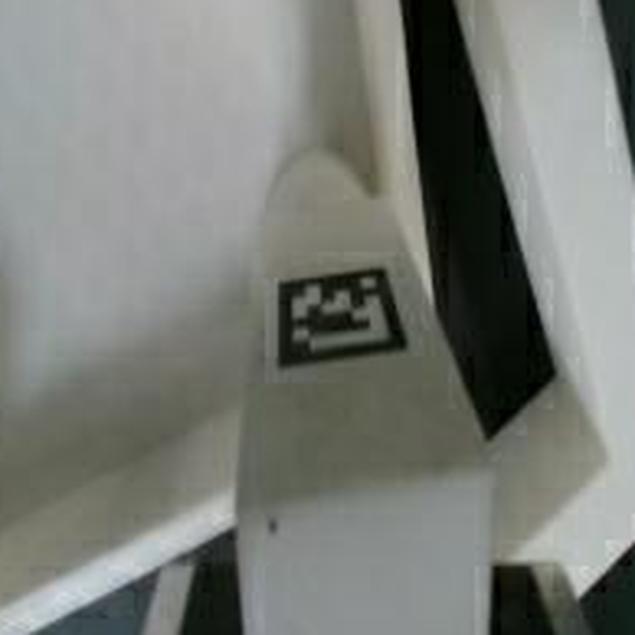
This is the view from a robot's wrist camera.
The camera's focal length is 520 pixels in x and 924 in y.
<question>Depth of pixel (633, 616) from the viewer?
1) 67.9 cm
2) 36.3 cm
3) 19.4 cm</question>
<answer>3</answer>
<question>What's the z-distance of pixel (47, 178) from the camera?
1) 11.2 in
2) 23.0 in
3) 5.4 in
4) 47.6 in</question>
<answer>3</answer>
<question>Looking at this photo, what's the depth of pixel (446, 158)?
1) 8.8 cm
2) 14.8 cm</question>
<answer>2</answer>
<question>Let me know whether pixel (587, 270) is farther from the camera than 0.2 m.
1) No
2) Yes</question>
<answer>1</answer>
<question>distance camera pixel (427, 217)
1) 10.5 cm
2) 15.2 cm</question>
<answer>2</answer>
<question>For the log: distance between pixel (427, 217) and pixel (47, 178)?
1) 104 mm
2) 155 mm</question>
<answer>1</answer>
